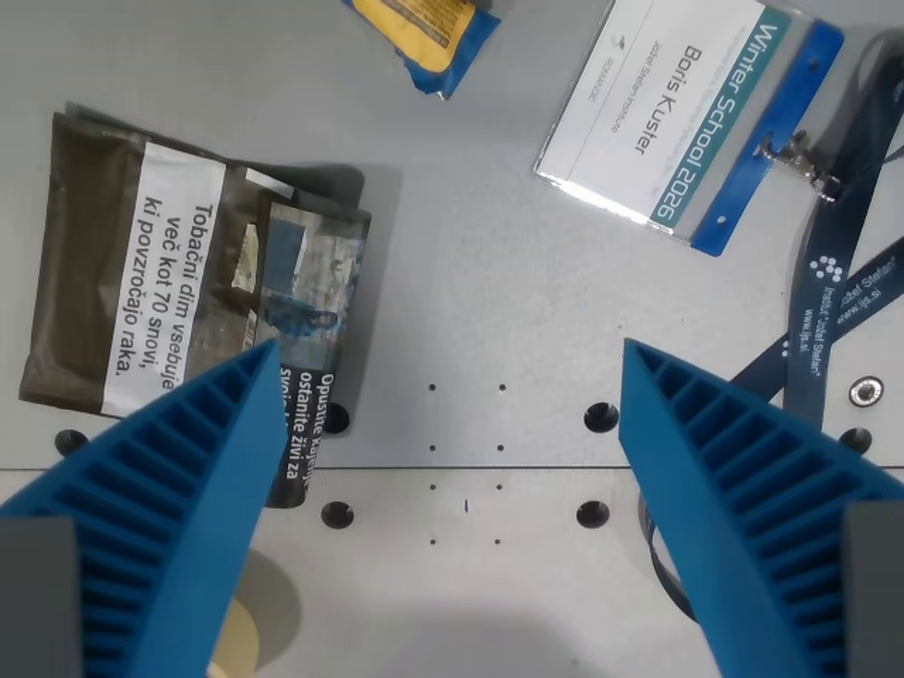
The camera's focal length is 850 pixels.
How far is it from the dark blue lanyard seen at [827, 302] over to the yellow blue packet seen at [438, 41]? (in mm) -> 223 mm
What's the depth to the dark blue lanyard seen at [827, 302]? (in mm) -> 414 mm
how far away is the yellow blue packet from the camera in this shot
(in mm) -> 340 mm
